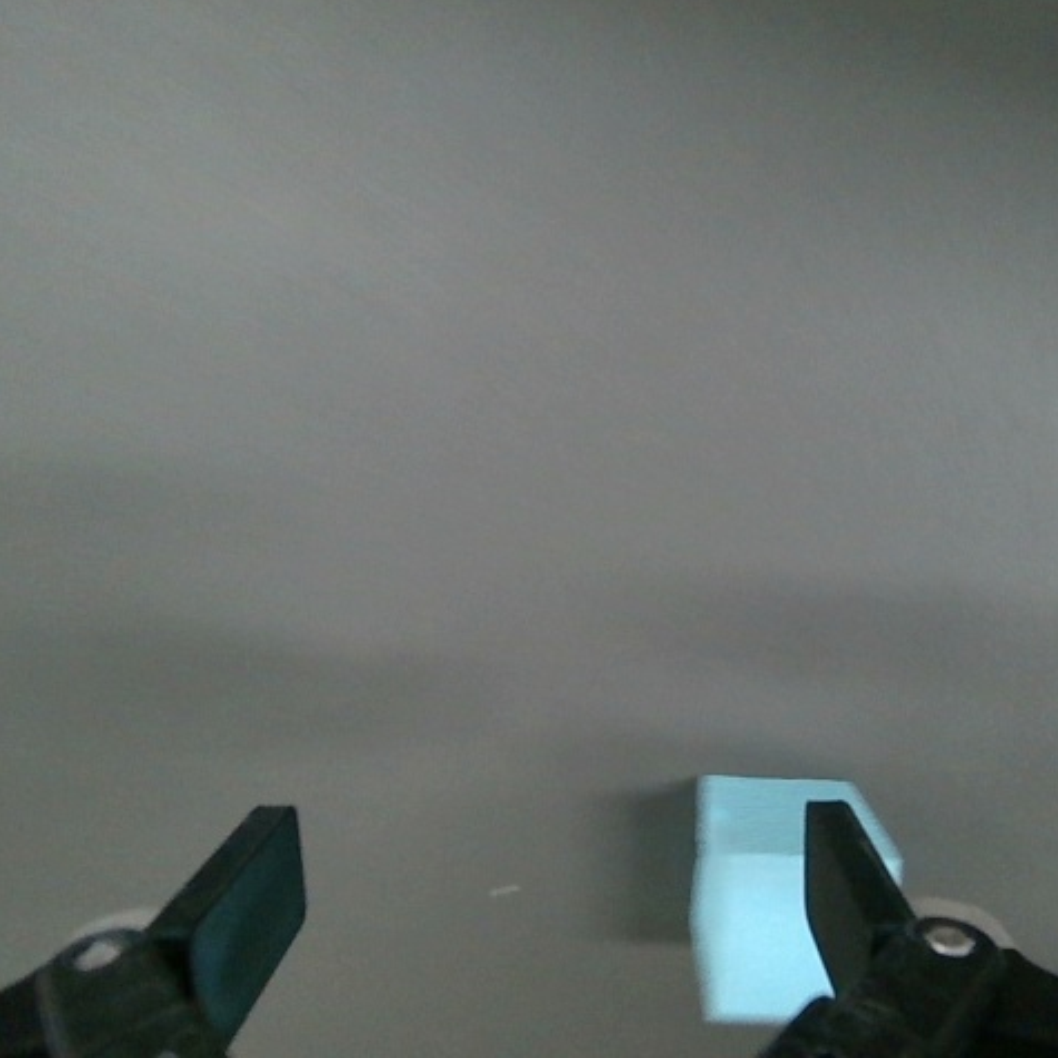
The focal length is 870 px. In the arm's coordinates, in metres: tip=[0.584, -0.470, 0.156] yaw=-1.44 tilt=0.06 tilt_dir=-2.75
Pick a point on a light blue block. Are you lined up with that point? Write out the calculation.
Light blue block: pixel (765, 903)
Where the gripper would land: (577, 635)
Offset right in the picture: about 0.062 m
Offset up in the picture: about -0.081 m
Picture right, in the arm's axes = (cos(yaw), sin(yaw)) = (cos(-1.44), sin(-1.44)) = (0.130, -0.991)
Picture up, in the arm's axes = (-sin(yaw), cos(yaw)) = (0.991, 0.130)
Move = offset right * picture right + offset up * picture up = 0.062 * (0.130, -0.991) + (-0.081) * (0.991, 0.130) = (-0.072, -0.072) m
Target = tip + move = (0.584, -0.470) + (-0.072, -0.072) = (0.512, -0.542) m
Distance to move = sqrt((-0.072)^2 + (-0.072)^2) = 0.102 m
Lined up (within 0.02 m)? 0.102 >= 0.02, so no
